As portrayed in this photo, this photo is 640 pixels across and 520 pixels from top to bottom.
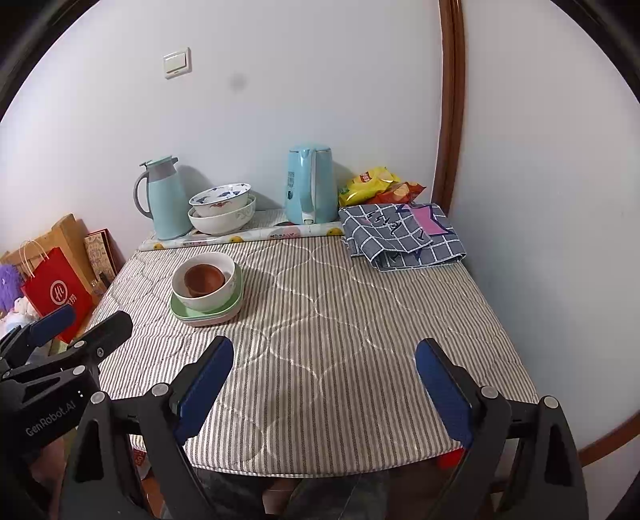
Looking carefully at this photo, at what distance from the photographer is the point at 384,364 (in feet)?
1.112

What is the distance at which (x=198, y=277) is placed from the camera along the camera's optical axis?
0.398m

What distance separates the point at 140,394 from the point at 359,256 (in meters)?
0.515

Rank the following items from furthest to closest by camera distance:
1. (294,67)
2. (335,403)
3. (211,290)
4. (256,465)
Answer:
(294,67) → (211,290) → (335,403) → (256,465)

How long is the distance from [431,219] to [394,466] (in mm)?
528

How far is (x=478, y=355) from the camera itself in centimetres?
33.6

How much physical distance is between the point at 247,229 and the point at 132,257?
14.97 inches

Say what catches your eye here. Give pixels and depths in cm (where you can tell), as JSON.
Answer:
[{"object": "larger white bowl", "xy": [222, 222], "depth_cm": 56.2}, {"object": "blue-patterned bowl", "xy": [219, 198]}]

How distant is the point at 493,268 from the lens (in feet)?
1.789

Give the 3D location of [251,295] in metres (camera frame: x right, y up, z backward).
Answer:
(-0.141, -0.043, -0.455)

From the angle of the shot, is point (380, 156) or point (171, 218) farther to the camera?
point (380, 156)

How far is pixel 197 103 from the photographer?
514 mm

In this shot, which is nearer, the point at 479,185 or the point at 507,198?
the point at 507,198

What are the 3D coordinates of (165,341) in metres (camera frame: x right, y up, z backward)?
(-0.287, -0.122, -0.360)

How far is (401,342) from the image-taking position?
1.200 ft

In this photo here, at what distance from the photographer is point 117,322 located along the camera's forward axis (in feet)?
0.344

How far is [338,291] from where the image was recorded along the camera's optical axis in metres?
0.462

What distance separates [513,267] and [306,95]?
70.0cm
